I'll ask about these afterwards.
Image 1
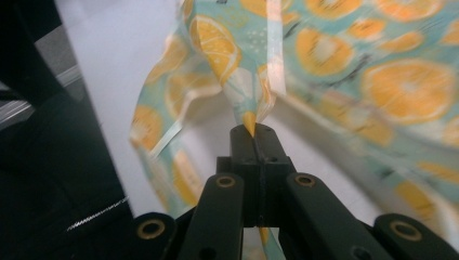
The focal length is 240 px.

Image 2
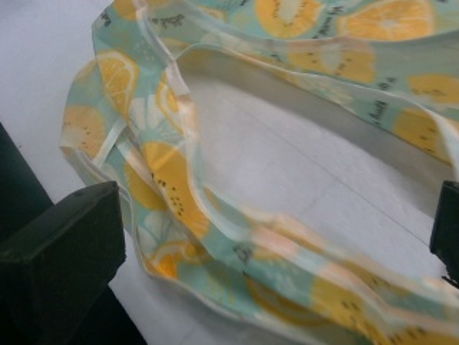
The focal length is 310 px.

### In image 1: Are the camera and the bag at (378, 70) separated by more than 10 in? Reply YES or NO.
NO

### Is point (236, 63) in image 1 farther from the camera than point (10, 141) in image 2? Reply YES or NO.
NO

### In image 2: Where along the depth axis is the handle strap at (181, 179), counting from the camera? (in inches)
5.3 in

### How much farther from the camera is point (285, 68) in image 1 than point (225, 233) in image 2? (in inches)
2.5 in

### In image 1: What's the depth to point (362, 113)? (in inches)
6.5 in

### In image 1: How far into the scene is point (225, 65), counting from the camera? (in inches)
5.1 in

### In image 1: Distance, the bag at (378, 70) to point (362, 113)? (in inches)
1.6 in

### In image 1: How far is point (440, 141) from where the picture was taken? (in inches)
5.8 in

